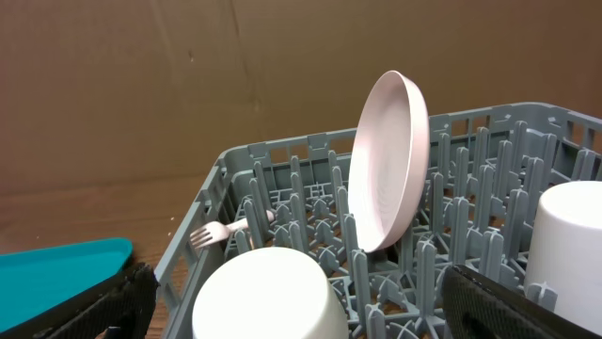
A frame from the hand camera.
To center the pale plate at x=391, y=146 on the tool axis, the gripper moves 101 millimetres right and 47 millimetres down.
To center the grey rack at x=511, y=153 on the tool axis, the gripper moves 263 millimetres right and 69 millimetres down.
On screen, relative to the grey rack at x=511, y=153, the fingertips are lower.
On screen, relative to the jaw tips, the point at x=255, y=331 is lower.
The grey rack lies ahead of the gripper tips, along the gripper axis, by 281 millimetres.
